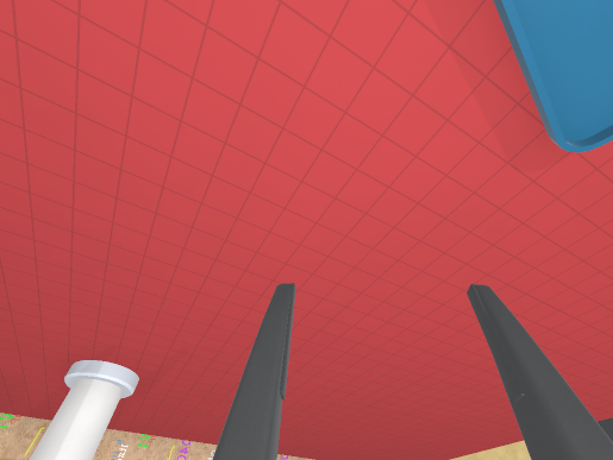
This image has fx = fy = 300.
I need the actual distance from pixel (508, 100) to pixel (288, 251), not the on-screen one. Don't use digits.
One hundred ninety millimetres

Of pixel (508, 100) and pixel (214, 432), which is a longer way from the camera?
Pixel (214, 432)

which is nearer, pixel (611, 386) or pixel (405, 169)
Pixel (405, 169)

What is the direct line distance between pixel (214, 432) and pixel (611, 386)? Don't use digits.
Seven hundred fifteen millimetres

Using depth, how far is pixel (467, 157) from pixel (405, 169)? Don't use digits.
Forty-one millimetres

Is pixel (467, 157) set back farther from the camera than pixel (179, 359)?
No

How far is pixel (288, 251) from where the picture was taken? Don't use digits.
Two hundred sixty-eight millimetres

